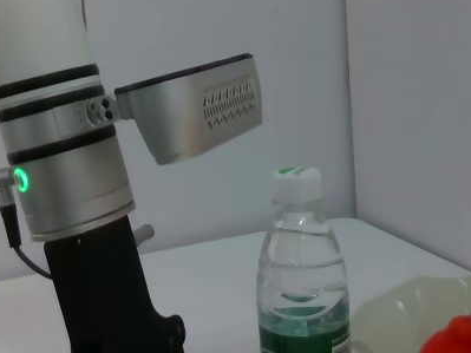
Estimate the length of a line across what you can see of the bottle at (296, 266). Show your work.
Actual span ≈ 5.5 cm
Endpoints: (258, 268), (343, 264)
Apparent span = sqrt((343 - 258)^2 + (268 - 264)^2) = 85 px
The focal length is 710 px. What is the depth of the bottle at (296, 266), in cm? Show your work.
Distance = focal length * actual span / apparent span = 710 * 5.5 / 85 = 45.9 cm
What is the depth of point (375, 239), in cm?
87.9
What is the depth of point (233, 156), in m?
0.93
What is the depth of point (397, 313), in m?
0.55
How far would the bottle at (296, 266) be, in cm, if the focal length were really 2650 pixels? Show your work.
Distance = focal length * actual span / apparent span = 2650 * 5.5 / 85 = 171.5 cm
